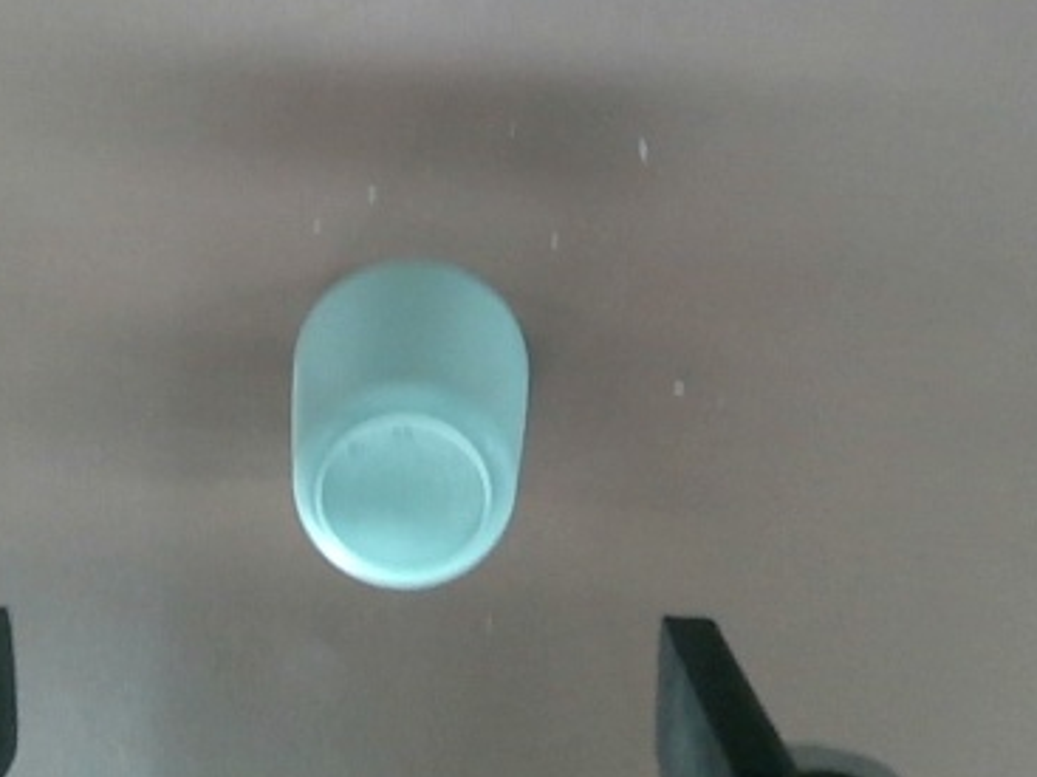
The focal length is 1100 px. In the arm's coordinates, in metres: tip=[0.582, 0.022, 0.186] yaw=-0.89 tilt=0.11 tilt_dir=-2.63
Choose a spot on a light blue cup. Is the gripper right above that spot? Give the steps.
Light blue cup: at (408, 354)
Where the gripper would land: (380, 376)
Error right in the image: about 0.006 m
Error up in the image: about 0.001 m
Image right, in the arm's axes = (cos(yaw), sin(yaw)) = (cos(-0.89), sin(-0.89)) = (0.629, -0.777)
Image up, in the arm's axes = (-sin(yaw), cos(yaw)) = (0.777, 0.629)
Move = error right * image right + error up * image up = 0.006 * (0.629, -0.777) + 0.001 * (0.777, 0.629) = (0.005, -0.004) m
New position = tip + move = (0.582, 0.022) + (0.005, -0.004) = (0.587, 0.018) m
Length of the move = sqrt(0.005^2 + (-0.004)^2) = 0.006 m
Lined up (within 0.02 m)? 0.006 < 0.02, so yes
